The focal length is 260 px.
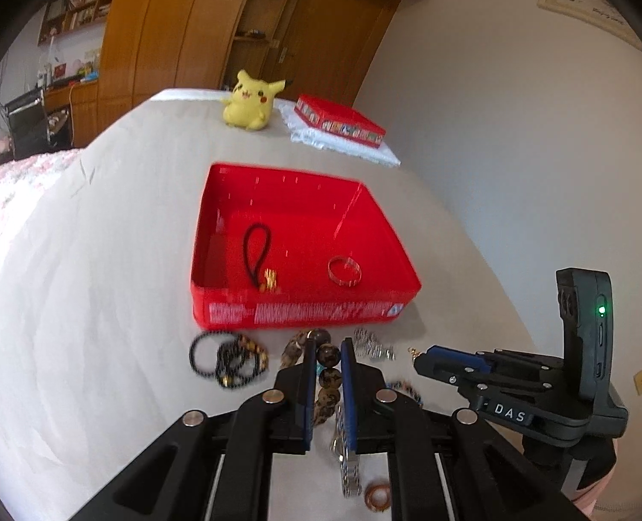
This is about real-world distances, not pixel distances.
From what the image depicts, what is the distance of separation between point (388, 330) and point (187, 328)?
9.43 inches

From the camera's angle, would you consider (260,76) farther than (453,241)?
Yes

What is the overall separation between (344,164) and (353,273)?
0.379 metres

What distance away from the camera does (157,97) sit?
704mm

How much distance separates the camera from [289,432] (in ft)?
0.214

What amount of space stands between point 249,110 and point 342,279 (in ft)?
1.686

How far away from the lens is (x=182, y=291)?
0.264 metres

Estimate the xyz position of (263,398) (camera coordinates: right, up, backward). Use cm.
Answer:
(-1.9, -4.4, -7.5)

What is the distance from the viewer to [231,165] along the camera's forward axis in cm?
35.2

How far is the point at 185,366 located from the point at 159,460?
19.3 cm

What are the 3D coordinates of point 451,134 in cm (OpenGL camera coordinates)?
(74.1, 74.2, -125.9)

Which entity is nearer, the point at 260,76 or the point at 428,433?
the point at 428,433

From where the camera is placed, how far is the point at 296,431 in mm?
65

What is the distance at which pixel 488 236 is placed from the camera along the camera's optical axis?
41.92 inches

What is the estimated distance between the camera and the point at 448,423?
62 millimetres

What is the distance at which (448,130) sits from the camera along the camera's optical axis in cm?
127.8

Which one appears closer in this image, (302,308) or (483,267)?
(302,308)

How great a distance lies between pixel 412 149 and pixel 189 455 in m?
1.871

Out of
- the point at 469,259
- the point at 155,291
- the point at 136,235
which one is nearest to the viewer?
the point at 155,291

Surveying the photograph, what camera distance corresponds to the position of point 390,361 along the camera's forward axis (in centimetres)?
28.7

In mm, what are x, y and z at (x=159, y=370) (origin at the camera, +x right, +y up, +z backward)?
(-154, -101, -198)

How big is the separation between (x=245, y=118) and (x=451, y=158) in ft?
3.830

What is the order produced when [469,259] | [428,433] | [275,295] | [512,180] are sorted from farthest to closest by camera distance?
[512,180]
[469,259]
[275,295]
[428,433]
